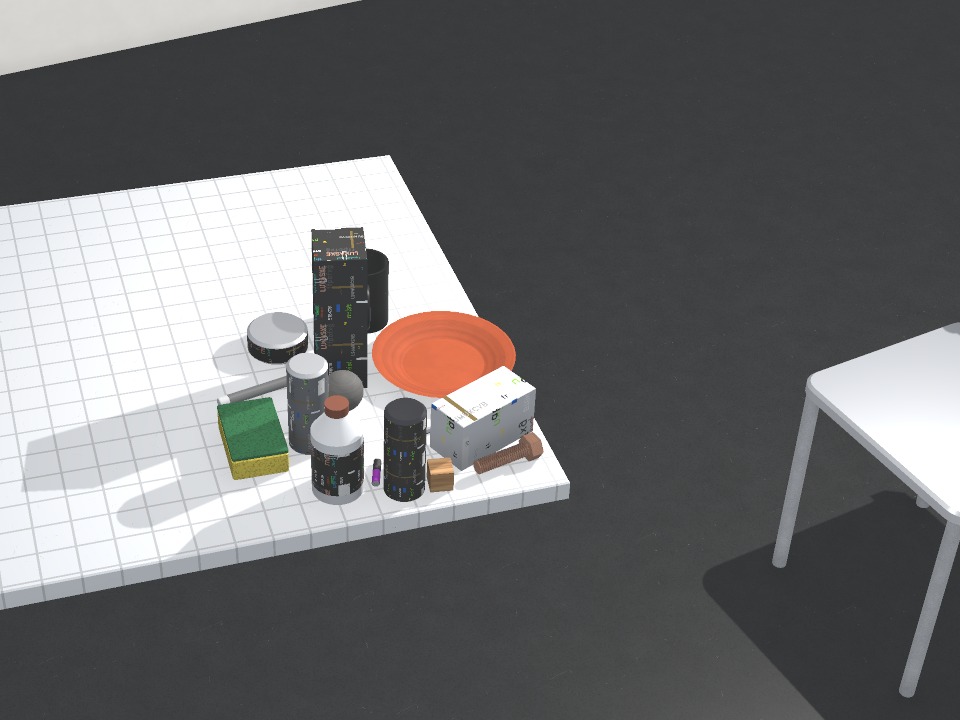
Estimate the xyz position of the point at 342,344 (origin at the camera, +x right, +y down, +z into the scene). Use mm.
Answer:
(-185, -21, 2254)

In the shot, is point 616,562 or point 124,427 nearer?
point 124,427

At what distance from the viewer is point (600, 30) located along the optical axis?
5.19 m

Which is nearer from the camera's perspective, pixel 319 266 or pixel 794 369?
pixel 319 266

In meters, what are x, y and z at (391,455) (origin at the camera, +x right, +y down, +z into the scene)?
(-0.110, 0.119, 2.079)

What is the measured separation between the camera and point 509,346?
2359mm

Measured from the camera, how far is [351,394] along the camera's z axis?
2228 millimetres

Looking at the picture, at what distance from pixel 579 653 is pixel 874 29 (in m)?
2.87

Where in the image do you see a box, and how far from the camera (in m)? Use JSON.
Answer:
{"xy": [482, 417], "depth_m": 2.149}

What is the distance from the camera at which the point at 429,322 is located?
240.6 cm

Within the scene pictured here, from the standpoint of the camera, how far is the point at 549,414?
369.1cm

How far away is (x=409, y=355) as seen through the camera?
92.96 inches

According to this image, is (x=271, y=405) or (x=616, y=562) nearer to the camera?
(x=271, y=405)

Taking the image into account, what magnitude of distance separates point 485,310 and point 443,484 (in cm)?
187.6

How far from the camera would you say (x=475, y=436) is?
215.9 centimetres

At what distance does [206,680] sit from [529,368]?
113.5cm

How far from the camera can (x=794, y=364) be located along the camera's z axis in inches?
152.44

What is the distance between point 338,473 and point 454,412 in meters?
0.18

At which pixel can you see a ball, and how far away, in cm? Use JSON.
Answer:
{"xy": [346, 387], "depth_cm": 222.6}
